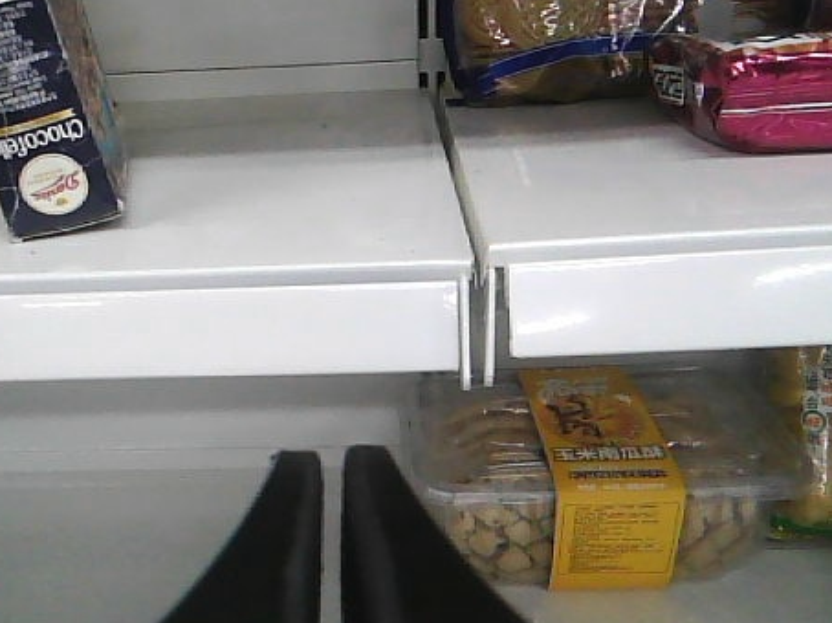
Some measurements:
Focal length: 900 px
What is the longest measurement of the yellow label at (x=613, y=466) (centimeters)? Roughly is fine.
Roughly 15 cm

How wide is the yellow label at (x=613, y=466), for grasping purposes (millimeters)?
Roughly 71 mm

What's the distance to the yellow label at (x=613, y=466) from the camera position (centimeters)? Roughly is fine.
Roughly 54 cm

